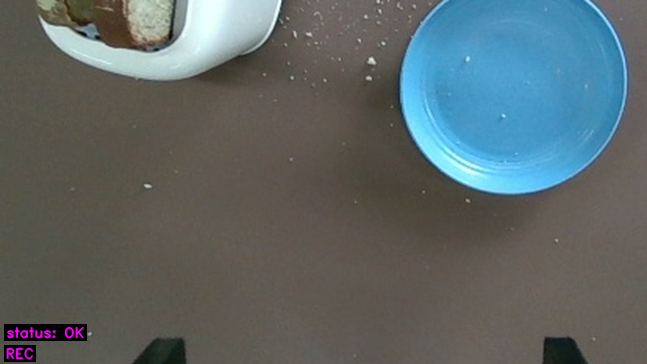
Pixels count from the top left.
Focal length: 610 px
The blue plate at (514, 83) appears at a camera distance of 54.8 cm.
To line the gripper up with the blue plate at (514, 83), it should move 10.8 cm right and 6.3 cm up.
